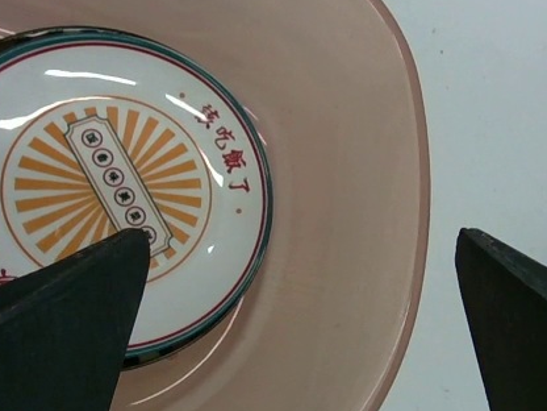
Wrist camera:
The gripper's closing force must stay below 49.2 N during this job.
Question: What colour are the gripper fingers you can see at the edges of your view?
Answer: Black

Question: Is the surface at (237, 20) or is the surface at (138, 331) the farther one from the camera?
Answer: surface at (237, 20)

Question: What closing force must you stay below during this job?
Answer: I must stay below 49.2 N.

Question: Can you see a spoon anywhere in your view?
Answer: No, there's no spoon.

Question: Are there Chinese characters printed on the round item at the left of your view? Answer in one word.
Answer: Yes

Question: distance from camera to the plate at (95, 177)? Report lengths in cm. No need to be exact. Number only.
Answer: 33

